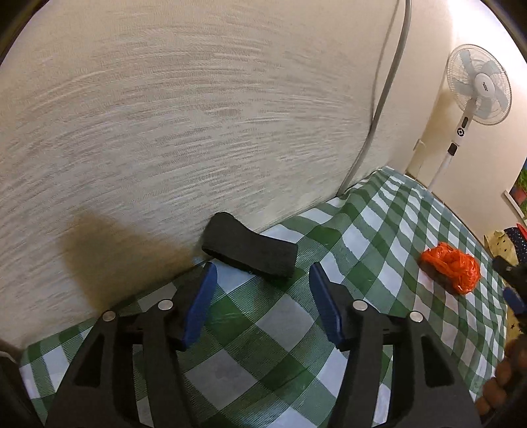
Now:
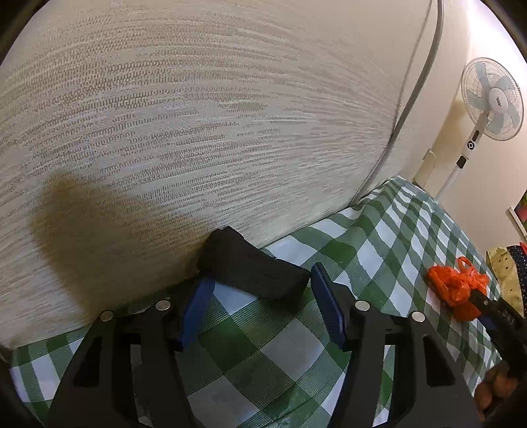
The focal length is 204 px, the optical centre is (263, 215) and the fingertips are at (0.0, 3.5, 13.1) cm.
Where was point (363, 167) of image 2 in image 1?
[344, 158]
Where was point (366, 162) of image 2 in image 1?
[346, 153]
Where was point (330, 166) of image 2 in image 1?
[309, 158]
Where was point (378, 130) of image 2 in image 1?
[355, 123]
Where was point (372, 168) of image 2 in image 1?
[355, 159]
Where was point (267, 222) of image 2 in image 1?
[256, 211]
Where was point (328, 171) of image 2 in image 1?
[308, 162]
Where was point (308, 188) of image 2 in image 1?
[290, 179]
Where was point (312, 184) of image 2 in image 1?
[293, 175]
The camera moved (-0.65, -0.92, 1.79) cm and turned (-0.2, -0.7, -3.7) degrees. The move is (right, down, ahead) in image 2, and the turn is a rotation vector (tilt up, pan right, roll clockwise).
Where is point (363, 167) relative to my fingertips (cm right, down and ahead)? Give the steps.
In image 1: (344, 158)
Lens distortion: too large to triangulate
Estimated depth ~ 19.6 cm
Right of the camera ~ 10.7 cm
Down from the camera ~ -5.1 cm
From the fingertips = (right, down, depth) - fingertips = (10.7, -5.1, 19.6) - (0.0, 3.5, 13.1) = (10.7, -8.6, 6.5) cm
Is that point where the fingertips would close? no
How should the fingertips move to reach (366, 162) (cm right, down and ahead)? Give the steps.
In image 1: (346, 153)
Lens distortion: too large to triangulate
Estimated depth ~ 19.1 cm
Right of the camera ~ 10.9 cm
Down from the camera ~ -5.6 cm
From the fingertips = (right, down, depth) - fingertips = (10.9, -5.6, 19.1) - (0.0, 3.5, 13.1) = (10.9, -9.1, 6.0) cm
Is that point where the fingertips would close? no
